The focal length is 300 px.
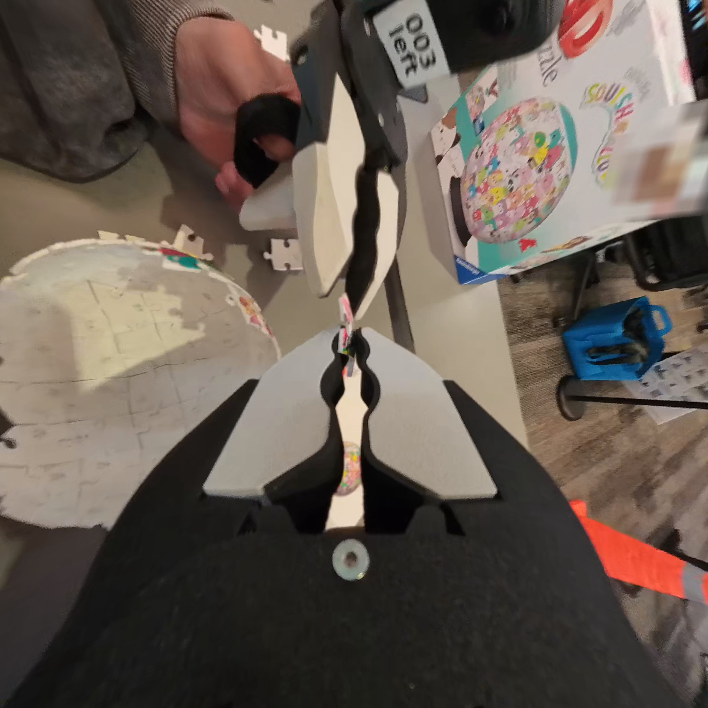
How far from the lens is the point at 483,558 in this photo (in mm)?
49

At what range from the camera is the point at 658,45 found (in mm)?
191

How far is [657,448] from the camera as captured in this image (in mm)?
2043

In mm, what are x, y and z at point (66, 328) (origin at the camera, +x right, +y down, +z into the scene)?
(-157, -14, 162)

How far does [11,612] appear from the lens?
164mm

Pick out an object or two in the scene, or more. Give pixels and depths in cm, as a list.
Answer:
- blue bag (613,344): 145.7 cm
- puzzle box (536,172): 26.5 cm
- puzzle ball (115,364): 18.7 cm

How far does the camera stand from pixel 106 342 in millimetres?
182

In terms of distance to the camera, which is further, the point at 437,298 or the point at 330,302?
the point at 437,298

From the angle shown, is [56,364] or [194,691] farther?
[56,364]

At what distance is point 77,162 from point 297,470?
0.828ft

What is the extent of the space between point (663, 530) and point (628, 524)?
47.4 cm

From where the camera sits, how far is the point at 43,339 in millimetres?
154

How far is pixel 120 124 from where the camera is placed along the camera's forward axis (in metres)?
0.20

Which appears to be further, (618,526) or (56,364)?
(618,526)

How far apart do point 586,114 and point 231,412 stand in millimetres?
327

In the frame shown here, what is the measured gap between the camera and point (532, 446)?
143.9cm

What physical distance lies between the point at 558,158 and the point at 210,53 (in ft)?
0.86

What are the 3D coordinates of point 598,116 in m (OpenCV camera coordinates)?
(0.183, -0.178, 0.222)
